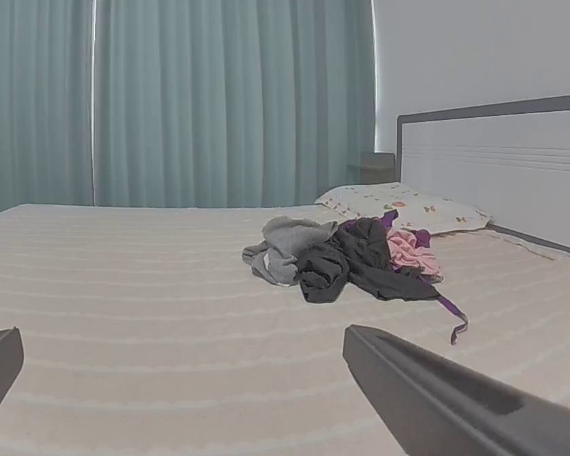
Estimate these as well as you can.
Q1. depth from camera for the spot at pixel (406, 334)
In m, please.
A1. 0.612 m

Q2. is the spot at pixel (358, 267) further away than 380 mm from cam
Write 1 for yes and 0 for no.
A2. 1

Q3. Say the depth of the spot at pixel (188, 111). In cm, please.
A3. 184.8 cm

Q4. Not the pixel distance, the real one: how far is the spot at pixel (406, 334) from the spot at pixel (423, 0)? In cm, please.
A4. 158.6 cm

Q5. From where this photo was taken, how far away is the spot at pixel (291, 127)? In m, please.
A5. 2.022 m

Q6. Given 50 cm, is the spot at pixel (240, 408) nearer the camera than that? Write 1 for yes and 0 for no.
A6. 1

